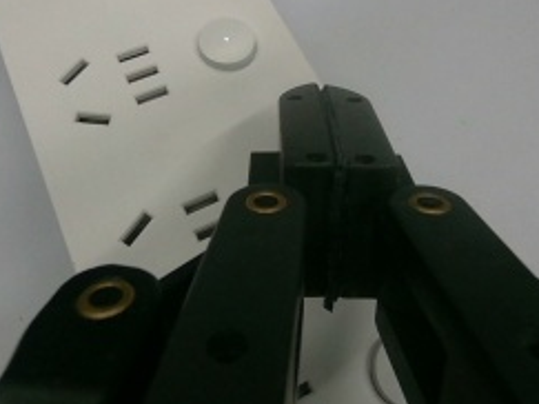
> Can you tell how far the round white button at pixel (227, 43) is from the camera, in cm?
12.0 centimeters
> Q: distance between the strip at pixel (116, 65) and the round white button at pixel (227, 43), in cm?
2.7 centimeters
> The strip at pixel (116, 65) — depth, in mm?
116 millimeters
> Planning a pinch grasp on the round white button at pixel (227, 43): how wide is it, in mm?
14 millimeters
